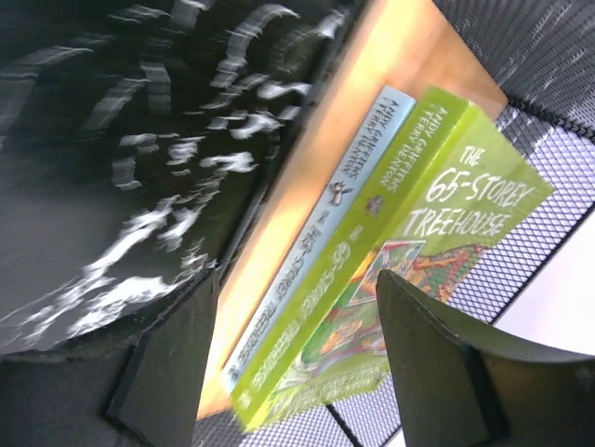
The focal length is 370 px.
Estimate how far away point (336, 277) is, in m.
0.178
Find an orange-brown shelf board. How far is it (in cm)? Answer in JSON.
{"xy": [403, 47], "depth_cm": 16.2}
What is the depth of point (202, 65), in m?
0.131
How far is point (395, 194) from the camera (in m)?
0.162
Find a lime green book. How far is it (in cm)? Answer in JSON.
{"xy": [449, 188], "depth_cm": 16.9}
